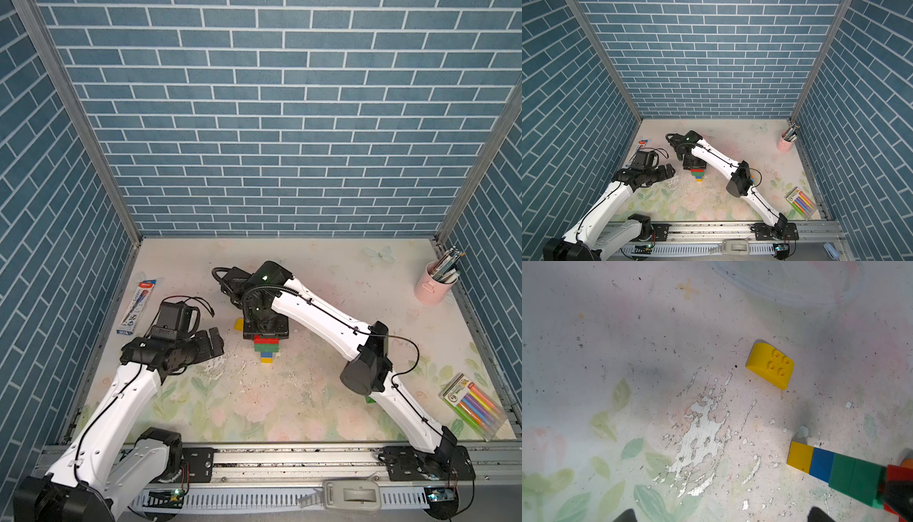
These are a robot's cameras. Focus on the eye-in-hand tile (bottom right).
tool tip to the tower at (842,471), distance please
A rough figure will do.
13 centimetres
